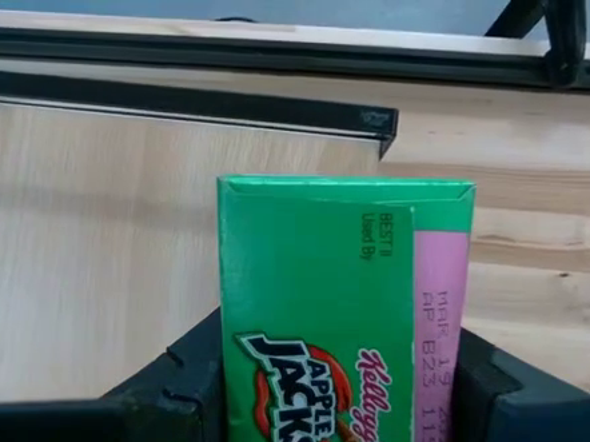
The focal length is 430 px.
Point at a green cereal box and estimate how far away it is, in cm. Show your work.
Pixel: (346, 247)
Edges: (223, 328), (458, 328)
Size in pixels = 458 - 223 = 235 px
Actual size ~ 3.8 cm
Distance = focal length * actual size / size in pixels = 430 * 3.8 / 235 = 7.0 cm
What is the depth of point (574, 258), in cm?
33.1
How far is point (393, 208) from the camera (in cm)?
6.8
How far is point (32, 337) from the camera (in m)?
0.207
